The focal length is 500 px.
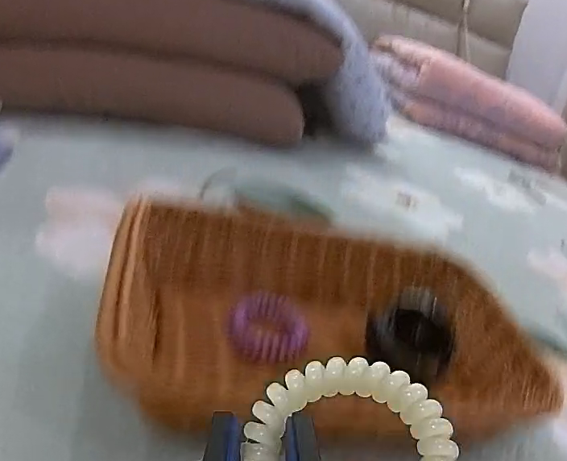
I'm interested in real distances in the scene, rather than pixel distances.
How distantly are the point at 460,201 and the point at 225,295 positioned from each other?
1.833 ft

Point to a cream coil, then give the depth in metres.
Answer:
(426, 432), 0.122 metres

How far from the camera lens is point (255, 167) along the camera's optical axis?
648 millimetres

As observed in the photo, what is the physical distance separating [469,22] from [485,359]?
6.022ft

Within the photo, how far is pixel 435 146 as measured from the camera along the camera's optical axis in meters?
1.16

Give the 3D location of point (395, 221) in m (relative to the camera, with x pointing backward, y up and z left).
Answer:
(-0.616, 0.013, -0.140)

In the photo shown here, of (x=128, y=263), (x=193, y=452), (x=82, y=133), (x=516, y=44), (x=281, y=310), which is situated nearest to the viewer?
(x=193, y=452)

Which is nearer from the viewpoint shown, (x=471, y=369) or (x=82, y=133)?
(x=471, y=369)

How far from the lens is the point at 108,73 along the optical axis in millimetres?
630

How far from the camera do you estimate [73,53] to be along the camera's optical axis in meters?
0.61

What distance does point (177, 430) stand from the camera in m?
0.24

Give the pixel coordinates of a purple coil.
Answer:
(266, 325)

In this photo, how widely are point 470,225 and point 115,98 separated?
53.5 centimetres

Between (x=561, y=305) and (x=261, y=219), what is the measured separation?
41.9 centimetres

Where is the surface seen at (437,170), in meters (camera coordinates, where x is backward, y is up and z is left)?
(-0.942, 0.123, -0.301)

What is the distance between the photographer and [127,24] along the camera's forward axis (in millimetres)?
617

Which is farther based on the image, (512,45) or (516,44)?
(516,44)

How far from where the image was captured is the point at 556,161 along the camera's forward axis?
4.852 feet

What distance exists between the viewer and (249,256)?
1.189 ft

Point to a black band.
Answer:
[411, 339]
